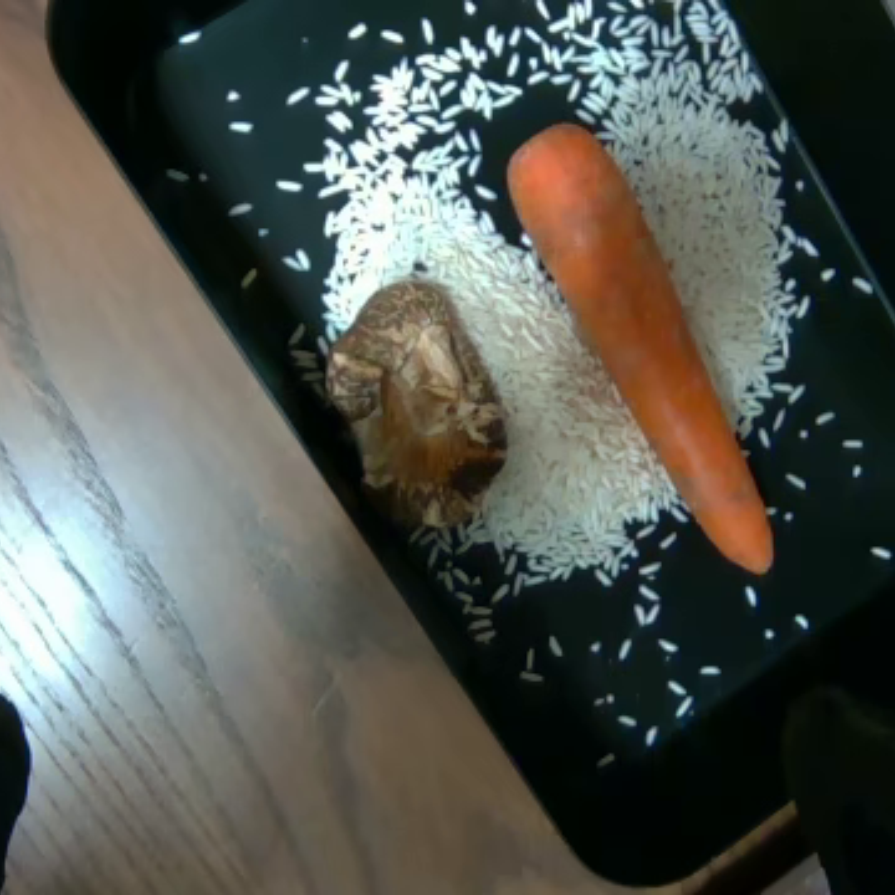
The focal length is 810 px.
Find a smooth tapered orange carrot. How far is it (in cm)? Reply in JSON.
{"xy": [578, 207], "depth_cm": 20.9}
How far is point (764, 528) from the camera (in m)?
0.231
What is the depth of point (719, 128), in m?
0.241
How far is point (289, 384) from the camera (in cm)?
22.6
